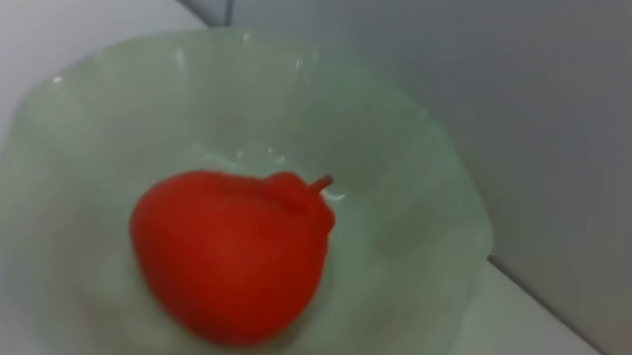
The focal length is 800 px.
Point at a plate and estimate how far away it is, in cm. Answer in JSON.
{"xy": [442, 181], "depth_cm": 39.3}
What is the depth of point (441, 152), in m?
0.397
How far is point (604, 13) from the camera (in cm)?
32.8
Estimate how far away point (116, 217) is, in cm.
38.3
